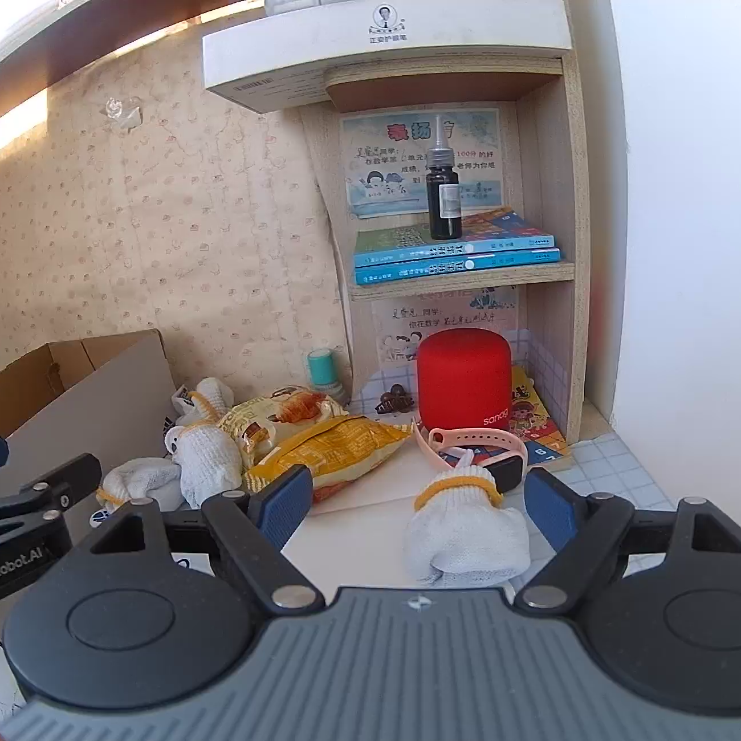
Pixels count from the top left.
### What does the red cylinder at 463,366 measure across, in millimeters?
roughly 72 mm

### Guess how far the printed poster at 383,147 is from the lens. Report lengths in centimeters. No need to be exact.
roughly 33 cm

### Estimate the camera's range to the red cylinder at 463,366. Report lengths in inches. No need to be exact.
roughly 12 in

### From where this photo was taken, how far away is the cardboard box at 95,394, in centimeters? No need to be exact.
roughly 28 cm

